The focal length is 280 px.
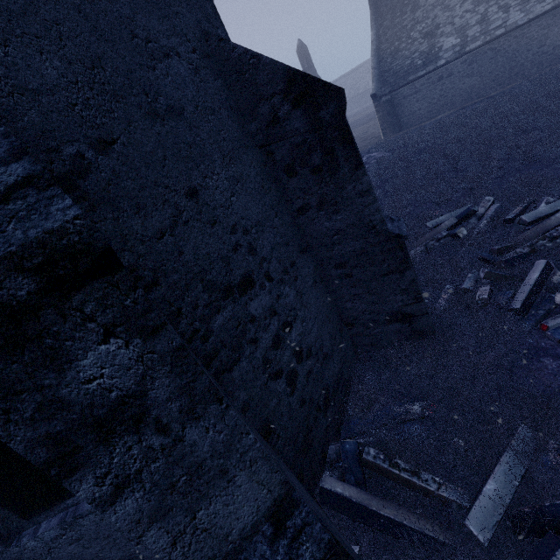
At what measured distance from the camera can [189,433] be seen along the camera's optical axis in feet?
4.09

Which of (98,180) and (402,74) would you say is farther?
(402,74)

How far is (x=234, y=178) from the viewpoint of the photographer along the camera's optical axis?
296 centimetres

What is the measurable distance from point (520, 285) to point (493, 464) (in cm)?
286

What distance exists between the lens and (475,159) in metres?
9.50

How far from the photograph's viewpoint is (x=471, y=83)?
18266 mm

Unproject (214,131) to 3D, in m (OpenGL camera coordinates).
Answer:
(-0.65, 1.49, -2.81)

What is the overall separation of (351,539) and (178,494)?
2.70 metres

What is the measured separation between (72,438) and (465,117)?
18.5 metres

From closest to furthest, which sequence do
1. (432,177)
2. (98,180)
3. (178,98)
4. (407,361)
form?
(98,180), (178,98), (407,361), (432,177)

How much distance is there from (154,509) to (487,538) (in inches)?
112

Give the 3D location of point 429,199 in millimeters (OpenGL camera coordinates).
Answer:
(4916, 2638, -9227)

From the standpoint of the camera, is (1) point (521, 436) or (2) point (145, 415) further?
(1) point (521, 436)

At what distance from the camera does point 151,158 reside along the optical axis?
2225 mm

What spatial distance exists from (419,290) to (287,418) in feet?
8.47

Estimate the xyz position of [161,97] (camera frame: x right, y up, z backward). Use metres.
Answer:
(-1.00, 1.54, -2.37)

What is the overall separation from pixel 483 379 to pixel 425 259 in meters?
3.38

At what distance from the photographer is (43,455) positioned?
1.00m

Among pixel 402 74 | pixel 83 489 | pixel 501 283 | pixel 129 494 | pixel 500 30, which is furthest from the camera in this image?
pixel 402 74

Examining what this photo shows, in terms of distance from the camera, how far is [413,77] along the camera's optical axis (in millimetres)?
19219

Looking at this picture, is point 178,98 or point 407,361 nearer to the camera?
point 178,98

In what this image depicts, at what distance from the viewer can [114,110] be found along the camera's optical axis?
2.04 m

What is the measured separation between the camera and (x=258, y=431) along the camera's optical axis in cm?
277
